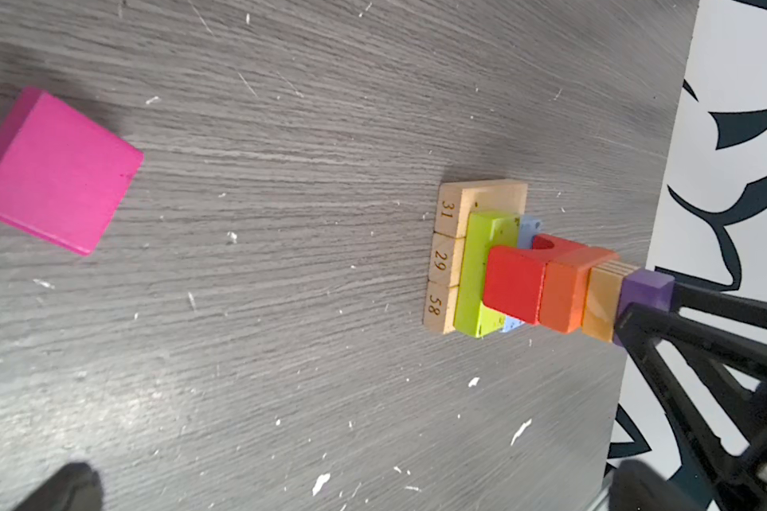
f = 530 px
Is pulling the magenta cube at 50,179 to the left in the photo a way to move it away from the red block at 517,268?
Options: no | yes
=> yes
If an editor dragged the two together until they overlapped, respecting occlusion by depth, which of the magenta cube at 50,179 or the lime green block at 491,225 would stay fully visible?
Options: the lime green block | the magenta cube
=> the magenta cube
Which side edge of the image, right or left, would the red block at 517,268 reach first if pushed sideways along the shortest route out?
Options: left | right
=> right
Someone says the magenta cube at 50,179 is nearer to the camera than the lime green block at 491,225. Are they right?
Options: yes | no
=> yes
